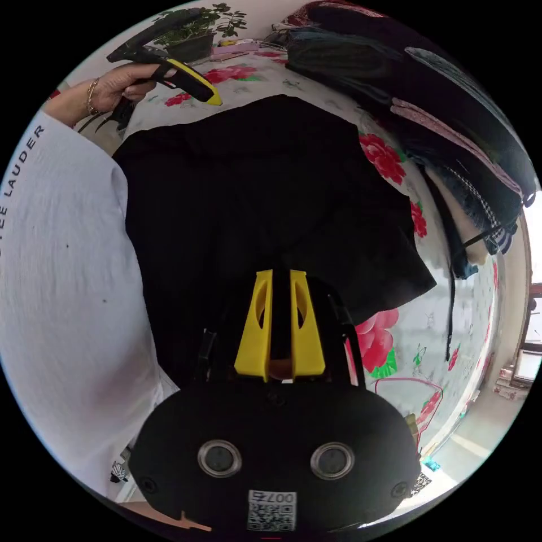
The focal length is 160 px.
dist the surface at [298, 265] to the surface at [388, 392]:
31.5 centimetres
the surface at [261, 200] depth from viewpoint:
20.2 centimetres
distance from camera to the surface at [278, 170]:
20.6 centimetres
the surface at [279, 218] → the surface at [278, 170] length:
7.9 centimetres
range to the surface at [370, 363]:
21.5 centimetres
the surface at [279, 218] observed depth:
20.4 centimetres
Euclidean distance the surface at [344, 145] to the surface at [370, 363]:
39.1 centimetres
